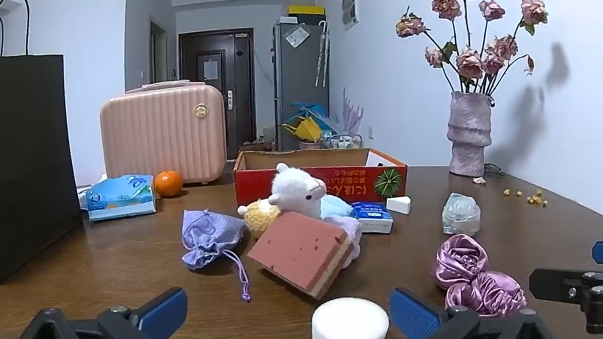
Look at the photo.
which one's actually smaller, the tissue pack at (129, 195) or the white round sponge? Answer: The white round sponge
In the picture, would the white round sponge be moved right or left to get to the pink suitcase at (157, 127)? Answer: Left
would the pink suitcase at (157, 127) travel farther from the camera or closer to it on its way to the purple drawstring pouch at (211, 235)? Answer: Closer
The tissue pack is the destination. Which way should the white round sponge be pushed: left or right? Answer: Left
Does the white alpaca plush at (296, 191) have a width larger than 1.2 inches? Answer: Yes
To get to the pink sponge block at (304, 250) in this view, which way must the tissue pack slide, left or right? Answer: Right
